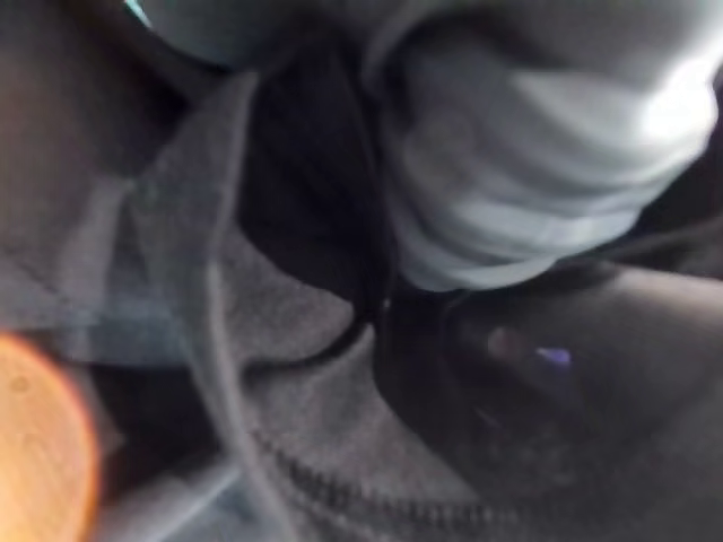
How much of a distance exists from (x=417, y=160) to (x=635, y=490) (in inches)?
3.09

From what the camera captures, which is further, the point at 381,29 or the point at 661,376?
the point at 661,376

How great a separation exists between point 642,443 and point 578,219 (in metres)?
0.050

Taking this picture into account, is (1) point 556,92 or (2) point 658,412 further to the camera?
(2) point 658,412

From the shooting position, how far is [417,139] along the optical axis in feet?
0.216

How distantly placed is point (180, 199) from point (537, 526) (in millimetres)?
107

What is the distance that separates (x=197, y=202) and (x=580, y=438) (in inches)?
4.08

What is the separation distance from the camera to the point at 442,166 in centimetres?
6.5

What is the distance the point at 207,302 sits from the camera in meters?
0.077

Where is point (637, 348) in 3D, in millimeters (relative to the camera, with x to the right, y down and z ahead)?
(61, 13, 81)

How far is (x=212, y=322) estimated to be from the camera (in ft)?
0.250

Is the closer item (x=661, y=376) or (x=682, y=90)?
(x=682, y=90)

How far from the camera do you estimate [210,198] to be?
82mm

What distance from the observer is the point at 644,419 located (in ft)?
0.250

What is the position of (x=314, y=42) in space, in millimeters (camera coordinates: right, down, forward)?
(-10, -46, 65)

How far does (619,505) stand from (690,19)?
91 millimetres

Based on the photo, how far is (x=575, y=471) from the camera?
7.7 centimetres

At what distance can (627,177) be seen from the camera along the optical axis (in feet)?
0.181

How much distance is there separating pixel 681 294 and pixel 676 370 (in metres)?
0.018

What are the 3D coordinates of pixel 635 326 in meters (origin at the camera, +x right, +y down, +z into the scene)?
(0.061, 0.008, 0.081)

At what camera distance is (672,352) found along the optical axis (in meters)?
0.076
